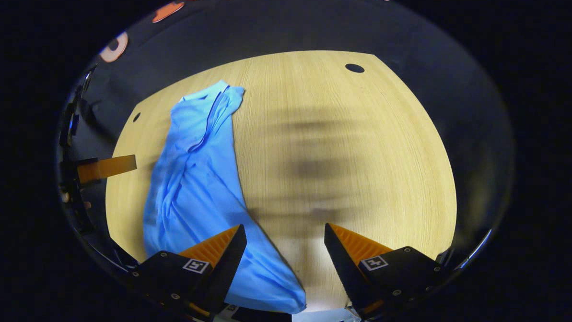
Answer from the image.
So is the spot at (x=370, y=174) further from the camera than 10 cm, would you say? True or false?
True
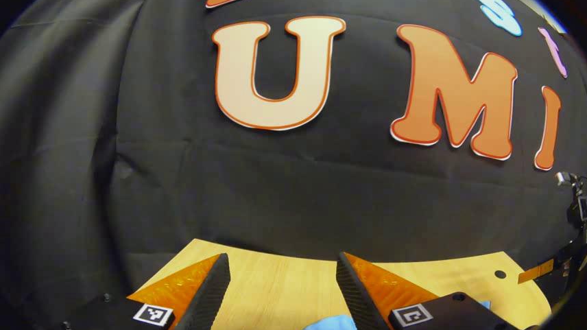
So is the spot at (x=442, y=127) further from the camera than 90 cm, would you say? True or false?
False
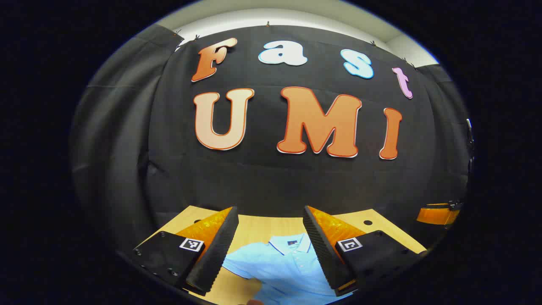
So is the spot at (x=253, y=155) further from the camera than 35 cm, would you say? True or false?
True
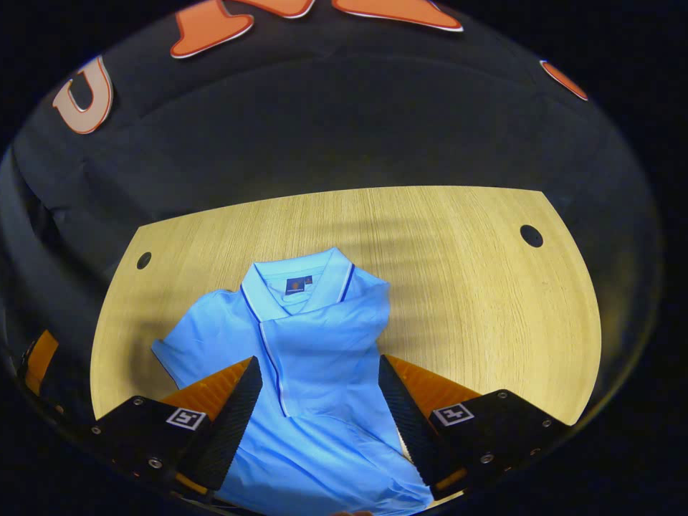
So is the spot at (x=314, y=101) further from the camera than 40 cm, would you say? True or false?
False
